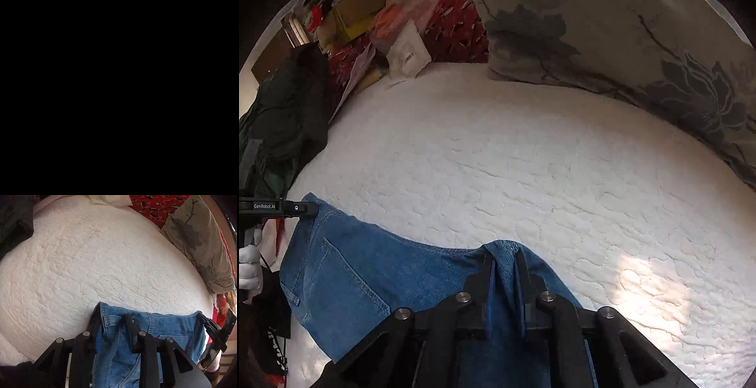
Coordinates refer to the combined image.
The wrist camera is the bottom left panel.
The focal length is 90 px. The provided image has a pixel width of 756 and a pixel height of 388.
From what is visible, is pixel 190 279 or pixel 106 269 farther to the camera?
pixel 190 279

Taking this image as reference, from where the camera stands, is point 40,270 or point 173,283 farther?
point 173,283

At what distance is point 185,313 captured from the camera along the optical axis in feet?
0.710

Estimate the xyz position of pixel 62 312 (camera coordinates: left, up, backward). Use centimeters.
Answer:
(7.8, -3.0, -12.2)

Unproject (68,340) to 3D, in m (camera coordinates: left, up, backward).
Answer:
(0.044, -0.046, -0.071)

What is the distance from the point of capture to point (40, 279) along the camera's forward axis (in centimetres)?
12.1

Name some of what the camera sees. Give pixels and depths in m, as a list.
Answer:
- white quilted mattress (89, 261): 0.155 m

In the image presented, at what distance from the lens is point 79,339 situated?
67 millimetres

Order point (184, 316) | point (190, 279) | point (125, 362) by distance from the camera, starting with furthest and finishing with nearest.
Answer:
point (190, 279) → point (184, 316) → point (125, 362)

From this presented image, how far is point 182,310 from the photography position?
0.214 meters

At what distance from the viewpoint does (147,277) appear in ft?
0.625

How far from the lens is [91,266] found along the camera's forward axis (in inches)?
6.06

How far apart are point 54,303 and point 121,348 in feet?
0.413

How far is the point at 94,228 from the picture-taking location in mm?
177

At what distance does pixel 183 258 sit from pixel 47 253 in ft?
1.507

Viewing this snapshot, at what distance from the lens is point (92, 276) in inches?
5.94

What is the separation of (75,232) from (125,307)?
0.632ft

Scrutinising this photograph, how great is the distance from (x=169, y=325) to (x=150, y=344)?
145 mm
